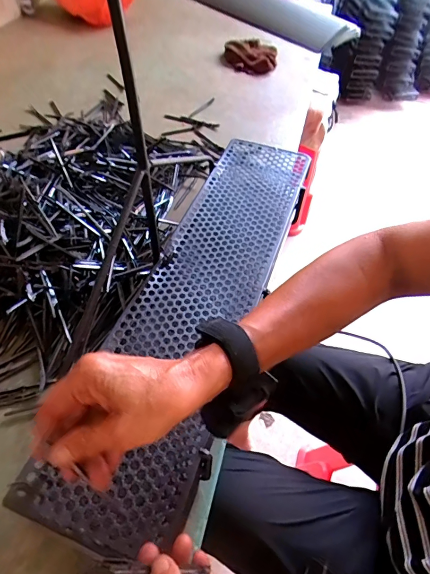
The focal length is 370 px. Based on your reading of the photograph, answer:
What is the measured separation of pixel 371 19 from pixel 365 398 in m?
1.570

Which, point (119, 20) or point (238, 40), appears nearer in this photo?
point (119, 20)

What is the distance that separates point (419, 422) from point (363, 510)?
0.407 feet

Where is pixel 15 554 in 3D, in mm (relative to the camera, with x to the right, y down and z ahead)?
(-193, 259, 363)

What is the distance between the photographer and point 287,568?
0.400 m

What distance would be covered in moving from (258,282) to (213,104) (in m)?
0.538

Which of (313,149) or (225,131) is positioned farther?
(313,149)

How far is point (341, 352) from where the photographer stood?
55.4 centimetres

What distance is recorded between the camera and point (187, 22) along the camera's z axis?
1007 mm

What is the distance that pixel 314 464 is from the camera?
0.832m

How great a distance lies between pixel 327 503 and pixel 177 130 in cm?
70.1

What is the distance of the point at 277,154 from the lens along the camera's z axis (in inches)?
24.38

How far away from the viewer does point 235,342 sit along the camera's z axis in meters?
0.281

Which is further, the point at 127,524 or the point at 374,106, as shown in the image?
the point at 374,106

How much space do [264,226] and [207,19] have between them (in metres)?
0.794

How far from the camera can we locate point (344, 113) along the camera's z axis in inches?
66.47

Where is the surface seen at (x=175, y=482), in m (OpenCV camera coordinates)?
(-0.035, 0.172, 0.330)

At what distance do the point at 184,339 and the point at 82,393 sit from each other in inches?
6.85

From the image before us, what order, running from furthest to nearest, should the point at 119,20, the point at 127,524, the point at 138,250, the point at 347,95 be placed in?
the point at 347,95 > the point at 138,250 > the point at 127,524 > the point at 119,20

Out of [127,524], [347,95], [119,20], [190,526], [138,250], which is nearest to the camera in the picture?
[119,20]

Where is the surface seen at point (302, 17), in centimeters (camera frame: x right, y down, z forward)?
(25.7, -79.0, 109.7)

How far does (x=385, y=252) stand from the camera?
1.047ft

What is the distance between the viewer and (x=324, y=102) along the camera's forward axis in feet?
3.440
